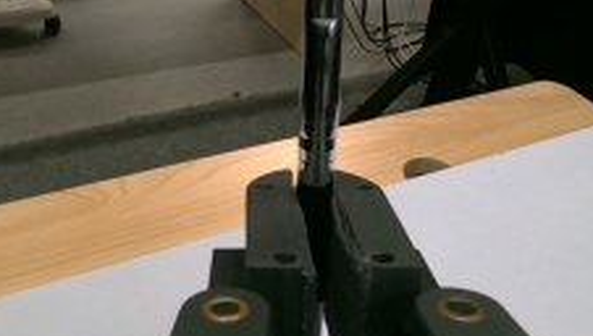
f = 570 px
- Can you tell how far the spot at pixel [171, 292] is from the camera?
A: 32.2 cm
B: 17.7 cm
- A
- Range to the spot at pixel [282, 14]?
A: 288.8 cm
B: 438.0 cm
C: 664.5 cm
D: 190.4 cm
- D
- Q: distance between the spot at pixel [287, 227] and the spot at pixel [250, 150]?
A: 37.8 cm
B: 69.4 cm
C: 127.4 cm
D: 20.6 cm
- A
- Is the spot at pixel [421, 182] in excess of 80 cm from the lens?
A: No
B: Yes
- A
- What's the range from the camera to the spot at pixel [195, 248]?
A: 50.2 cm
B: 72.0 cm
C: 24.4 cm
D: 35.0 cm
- D
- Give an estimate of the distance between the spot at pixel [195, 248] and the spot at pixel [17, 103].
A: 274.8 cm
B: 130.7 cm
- B
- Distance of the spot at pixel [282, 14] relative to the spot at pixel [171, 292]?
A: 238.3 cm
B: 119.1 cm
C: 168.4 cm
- C
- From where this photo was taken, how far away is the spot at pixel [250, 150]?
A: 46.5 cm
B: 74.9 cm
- A
